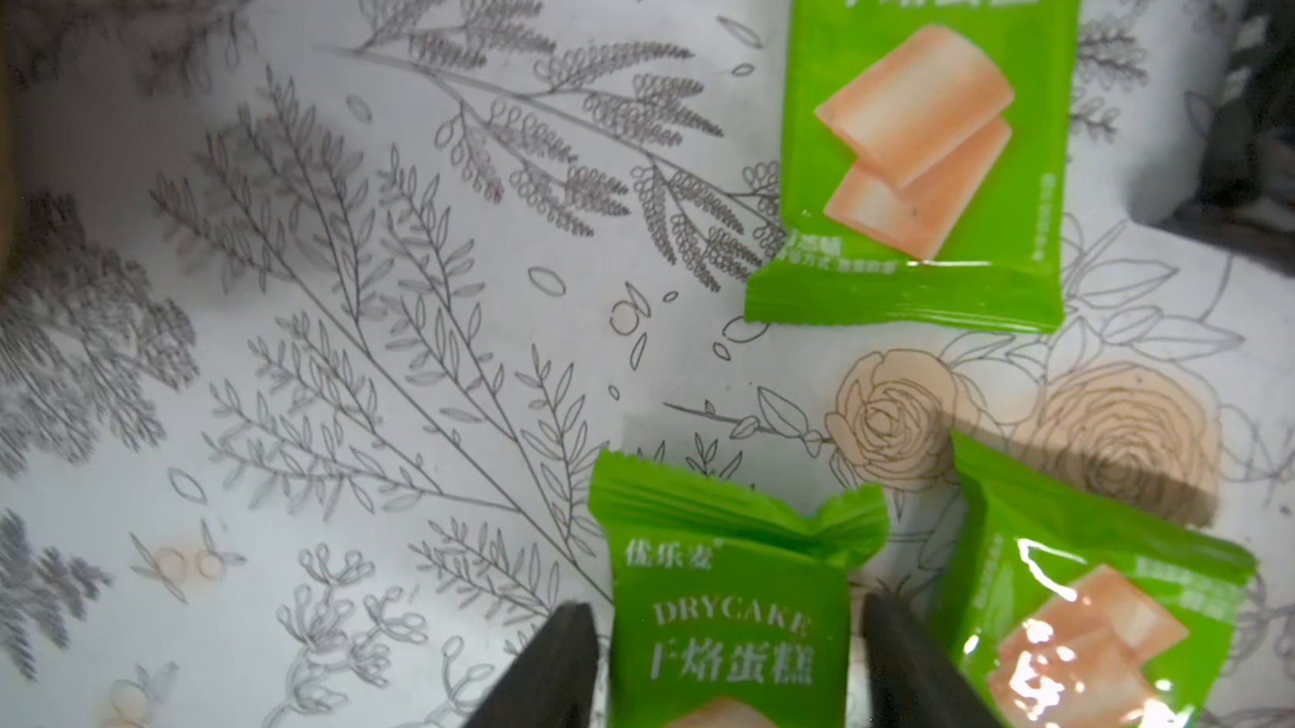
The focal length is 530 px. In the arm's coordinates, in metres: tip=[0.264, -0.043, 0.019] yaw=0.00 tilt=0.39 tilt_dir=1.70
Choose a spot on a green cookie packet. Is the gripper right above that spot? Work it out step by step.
Green cookie packet: at (715, 671)
Spot straight below the gripper: (722, 622)
Error right in the picture: about -0.001 m
Error up in the picture: about -0.002 m
Picture right, in the arm's axes = (cos(yaw), sin(yaw)) = (cos(0.00), sin(0.00)) = (1.000, 0.000)
Picture up, in the arm's axes = (-sin(yaw), cos(yaw)) = (0.000, 1.000)
Move = error right * picture right + error up * picture up = -0.001 * (1.000, 0.000) + (-0.002) * (0.000, 1.000) = (-0.001, -0.002) m
Target = tip + move = (0.264, -0.043) + (-0.001, -0.002) = (0.263, -0.045) m
Distance to move = sqrt((-0.001)^2 + (-0.002)^2) = 0.002 m
Lined up (within 0.02 m)? 0.002 < 0.02, so yes
